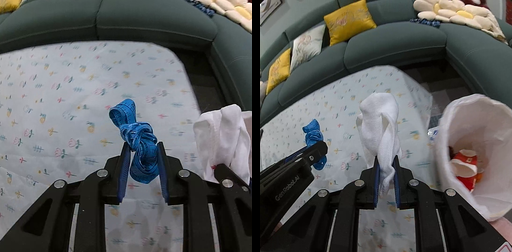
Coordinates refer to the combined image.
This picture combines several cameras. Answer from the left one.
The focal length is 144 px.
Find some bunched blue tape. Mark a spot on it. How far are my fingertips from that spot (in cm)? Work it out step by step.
Where the fingertips would meet: pixel (143, 145), depth ≈ 13.1 cm
Bunched blue tape: pixel (140, 143), depth ≈ 11.0 cm
Ahead = object depth − fingertip depth = 11.0 − 13.1 = -2.1 cm
Right of the fingertips ≈ -0.2 cm
Down from the fingertips ≈ -0.7 cm
Straight-line distance = √(ahead² + right² + down²) = √((-2.1)² + (-0.2)² + (-0.7)²) = 2.2 cm
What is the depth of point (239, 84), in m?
0.553
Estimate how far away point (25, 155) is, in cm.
17.5
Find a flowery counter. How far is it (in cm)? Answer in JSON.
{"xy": [48, 101], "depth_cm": 23.3}
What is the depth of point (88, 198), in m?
0.055
